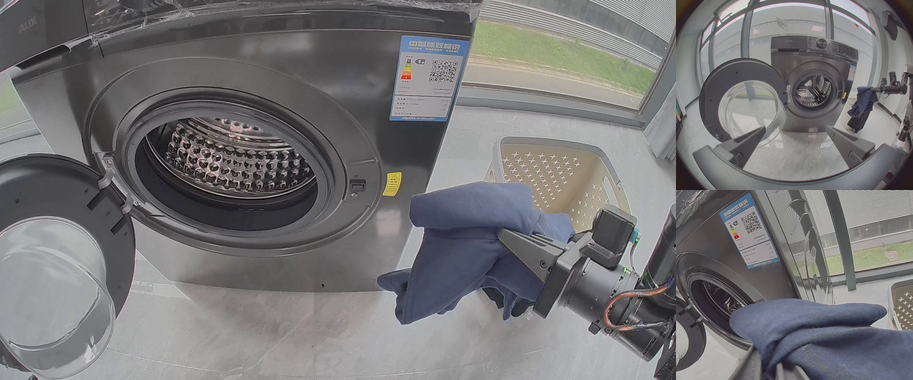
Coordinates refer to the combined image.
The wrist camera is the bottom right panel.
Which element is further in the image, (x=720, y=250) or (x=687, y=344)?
(x=687, y=344)

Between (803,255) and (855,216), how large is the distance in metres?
0.676

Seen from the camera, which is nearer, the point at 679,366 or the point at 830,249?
the point at 679,366

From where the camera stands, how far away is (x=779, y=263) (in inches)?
7.90

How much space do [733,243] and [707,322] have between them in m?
0.496

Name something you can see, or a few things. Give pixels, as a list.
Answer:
- blue cloth (835, 343)

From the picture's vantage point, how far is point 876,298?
800mm

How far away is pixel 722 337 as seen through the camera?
1.723 feet

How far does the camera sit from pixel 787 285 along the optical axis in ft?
0.731

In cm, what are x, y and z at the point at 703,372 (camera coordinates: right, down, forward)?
(-59.0, 62.7, 66.9)

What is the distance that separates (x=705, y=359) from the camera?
0.763 m

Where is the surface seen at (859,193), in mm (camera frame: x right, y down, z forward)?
(398, -503, 634)

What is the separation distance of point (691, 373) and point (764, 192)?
1.154 m

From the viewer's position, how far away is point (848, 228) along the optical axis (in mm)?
779

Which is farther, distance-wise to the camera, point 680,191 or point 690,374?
point 690,374

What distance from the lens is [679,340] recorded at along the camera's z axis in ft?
1.296

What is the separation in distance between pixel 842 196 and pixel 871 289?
62.4cm

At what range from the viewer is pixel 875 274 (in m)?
0.891
